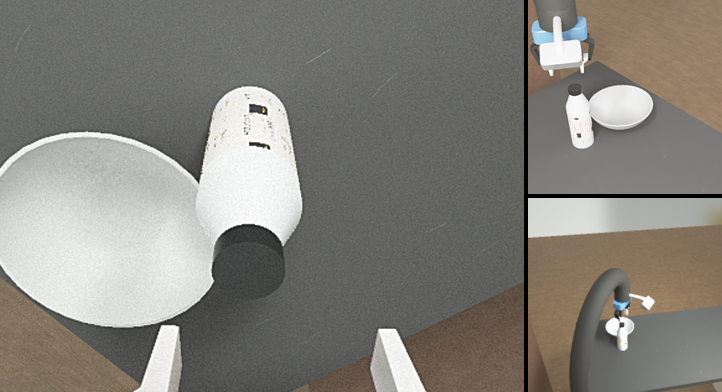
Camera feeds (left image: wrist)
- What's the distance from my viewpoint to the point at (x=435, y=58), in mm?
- 316 mm.
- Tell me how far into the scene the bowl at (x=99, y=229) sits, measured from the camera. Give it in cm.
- 37.2 cm.
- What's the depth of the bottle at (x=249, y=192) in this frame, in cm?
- 21.3 cm.
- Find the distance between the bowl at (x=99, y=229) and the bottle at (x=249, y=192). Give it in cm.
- 20.1 cm.
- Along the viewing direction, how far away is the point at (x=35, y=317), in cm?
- 146.2 cm.
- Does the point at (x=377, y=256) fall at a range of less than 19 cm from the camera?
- No.
